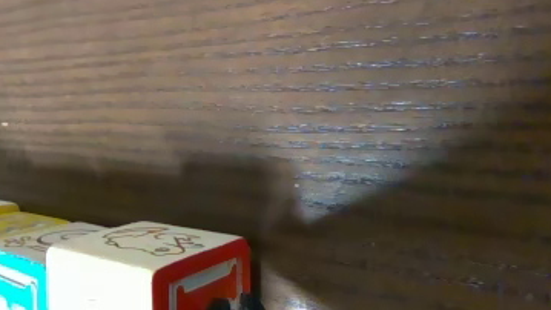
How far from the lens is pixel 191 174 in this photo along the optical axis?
0.12 meters

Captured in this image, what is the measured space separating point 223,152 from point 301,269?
0.101 feet

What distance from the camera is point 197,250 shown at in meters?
0.10

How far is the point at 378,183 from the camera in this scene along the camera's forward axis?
0.10 meters

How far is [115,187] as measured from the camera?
0.428 ft

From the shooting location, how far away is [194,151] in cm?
11.7

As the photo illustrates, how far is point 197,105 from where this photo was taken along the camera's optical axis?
0.378 ft

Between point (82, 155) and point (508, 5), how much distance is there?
0.11 metres

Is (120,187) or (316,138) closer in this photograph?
(316,138)

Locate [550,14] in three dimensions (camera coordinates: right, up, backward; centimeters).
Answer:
(4.2, 2.2, -8.1)

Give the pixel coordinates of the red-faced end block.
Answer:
(200, 307)

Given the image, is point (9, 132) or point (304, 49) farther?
point (9, 132)

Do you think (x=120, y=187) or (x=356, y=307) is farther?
(x=120, y=187)

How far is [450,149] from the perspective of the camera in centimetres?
9.0

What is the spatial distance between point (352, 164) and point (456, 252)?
0.078ft

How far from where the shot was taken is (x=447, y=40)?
0.09 meters

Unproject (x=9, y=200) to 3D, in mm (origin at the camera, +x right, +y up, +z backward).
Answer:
(-88, -15, -156)
